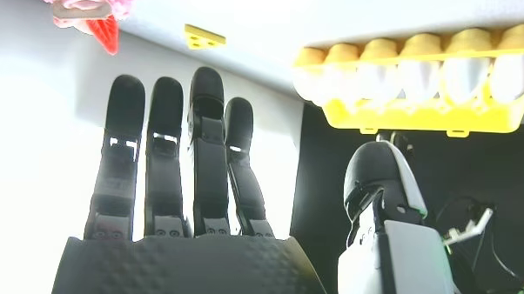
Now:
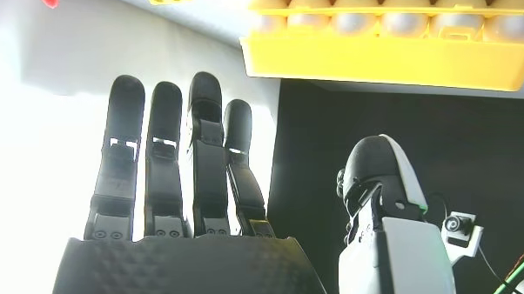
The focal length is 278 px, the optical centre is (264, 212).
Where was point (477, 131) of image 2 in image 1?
[501, 158]
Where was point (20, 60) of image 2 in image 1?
[76, 98]
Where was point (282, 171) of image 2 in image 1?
[305, 198]
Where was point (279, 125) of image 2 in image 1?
[302, 154]
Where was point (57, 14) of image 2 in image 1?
[109, 59]
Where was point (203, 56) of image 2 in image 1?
[232, 92]
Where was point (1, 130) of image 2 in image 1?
[55, 158]
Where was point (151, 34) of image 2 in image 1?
[187, 73]
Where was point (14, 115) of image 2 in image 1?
[67, 144]
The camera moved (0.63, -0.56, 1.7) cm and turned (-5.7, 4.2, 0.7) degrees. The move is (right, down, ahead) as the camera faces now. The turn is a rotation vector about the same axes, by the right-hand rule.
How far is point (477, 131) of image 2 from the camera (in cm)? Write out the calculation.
Same point in image 1: (501, 158)
Lens distortion: too large to triangulate
Depth by eye ≈ 61.2 cm
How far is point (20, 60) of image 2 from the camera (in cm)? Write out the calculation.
Same point in image 1: (76, 98)
Lens distortion: too large to triangulate
Depth by eye ≈ 30.8 cm
